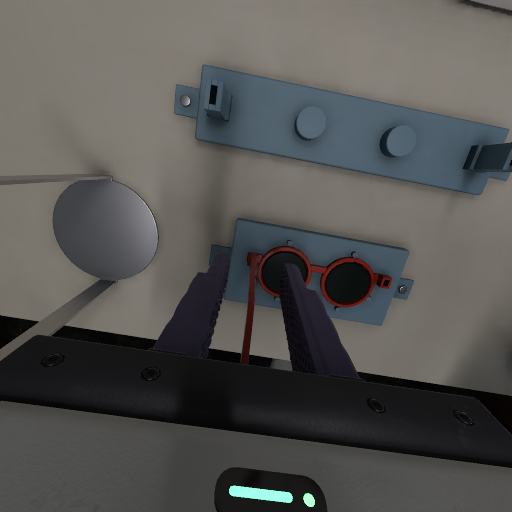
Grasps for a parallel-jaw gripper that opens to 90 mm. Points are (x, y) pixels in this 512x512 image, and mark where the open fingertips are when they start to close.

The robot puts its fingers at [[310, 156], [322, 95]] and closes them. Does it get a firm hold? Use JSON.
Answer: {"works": true}

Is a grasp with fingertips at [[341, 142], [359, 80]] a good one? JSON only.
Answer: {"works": false, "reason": "misses"}

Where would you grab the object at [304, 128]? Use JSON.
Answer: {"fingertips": [[290, 103], [325, 146]]}

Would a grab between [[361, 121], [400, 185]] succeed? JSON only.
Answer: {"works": false, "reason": "slips"}

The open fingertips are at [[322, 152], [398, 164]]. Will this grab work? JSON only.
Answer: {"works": false, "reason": "slips"}

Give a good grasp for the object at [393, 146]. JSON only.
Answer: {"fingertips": [[393, 113], [398, 168]]}

